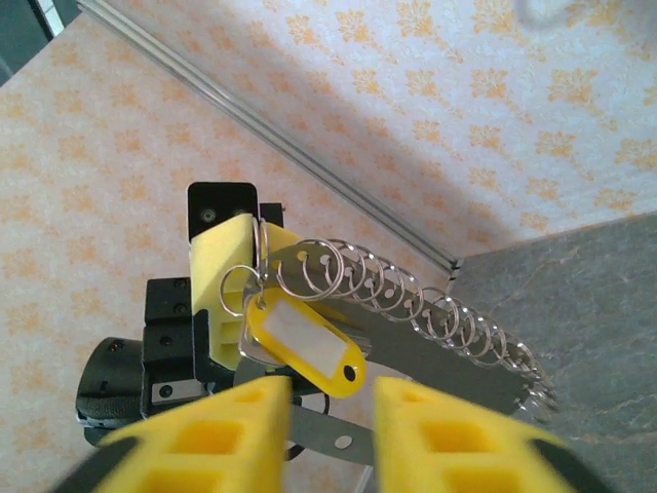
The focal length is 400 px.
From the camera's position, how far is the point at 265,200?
0.845 m

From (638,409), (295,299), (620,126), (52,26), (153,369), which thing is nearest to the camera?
(295,299)

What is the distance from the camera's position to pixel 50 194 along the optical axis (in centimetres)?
71.1

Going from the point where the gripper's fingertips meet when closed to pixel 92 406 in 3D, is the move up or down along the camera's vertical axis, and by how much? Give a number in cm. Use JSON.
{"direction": "down", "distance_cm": 6.4}

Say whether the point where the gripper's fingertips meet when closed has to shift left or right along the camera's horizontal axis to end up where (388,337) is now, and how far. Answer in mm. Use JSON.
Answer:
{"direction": "right", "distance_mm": 22}

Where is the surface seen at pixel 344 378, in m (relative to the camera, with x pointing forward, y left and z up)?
(0.152, -0.004, -0.051)

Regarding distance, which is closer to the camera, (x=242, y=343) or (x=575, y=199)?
(x=242, y=343)

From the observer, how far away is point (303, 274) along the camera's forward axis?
0.473ft

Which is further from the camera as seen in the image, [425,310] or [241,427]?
[425,310]

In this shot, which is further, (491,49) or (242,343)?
(491,49)

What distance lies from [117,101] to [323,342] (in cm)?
81.2

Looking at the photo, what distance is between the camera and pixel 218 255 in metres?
0.149

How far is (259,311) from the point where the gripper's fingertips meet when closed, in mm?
61

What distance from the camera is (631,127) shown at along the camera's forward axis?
1.516ft

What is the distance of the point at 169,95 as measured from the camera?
81.2 cm

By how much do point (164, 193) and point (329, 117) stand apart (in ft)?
1.147

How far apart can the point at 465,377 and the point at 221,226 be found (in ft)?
0.407

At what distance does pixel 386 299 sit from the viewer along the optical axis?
0.502ft

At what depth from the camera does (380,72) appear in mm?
589

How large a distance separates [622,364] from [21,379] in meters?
0.869

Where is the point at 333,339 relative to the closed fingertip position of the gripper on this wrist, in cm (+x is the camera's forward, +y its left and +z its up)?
(6.0, 0.0, -0.2)

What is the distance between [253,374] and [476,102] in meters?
0.507

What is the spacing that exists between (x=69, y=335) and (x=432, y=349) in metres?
0.725

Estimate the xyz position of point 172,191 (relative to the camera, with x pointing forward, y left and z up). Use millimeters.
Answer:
(785, 313, 101)

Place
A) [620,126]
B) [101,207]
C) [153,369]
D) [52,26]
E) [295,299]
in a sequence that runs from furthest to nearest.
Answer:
[52,26], [101,207], [620,126], [153,369], [295,299]

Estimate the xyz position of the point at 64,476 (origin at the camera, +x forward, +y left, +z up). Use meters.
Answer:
(0.651, 0.439, -0.381)

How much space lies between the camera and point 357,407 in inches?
33.10
